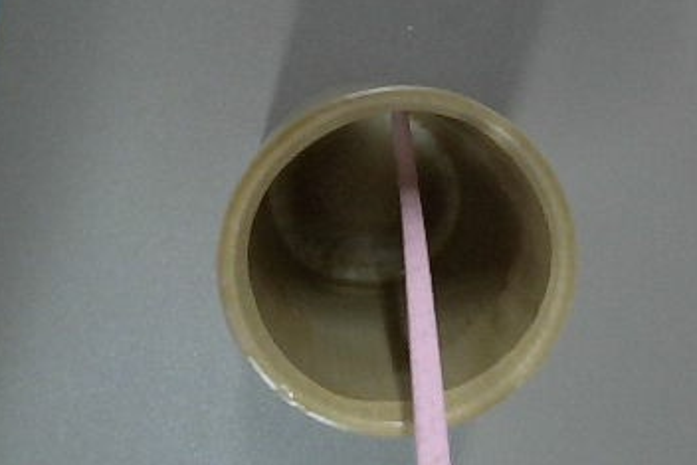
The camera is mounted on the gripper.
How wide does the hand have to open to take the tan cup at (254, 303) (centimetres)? About 8.6 centimetres.
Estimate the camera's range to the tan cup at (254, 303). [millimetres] It's 218 millimetres away.
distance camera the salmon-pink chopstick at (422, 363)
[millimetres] Maybe 198 millimetres.
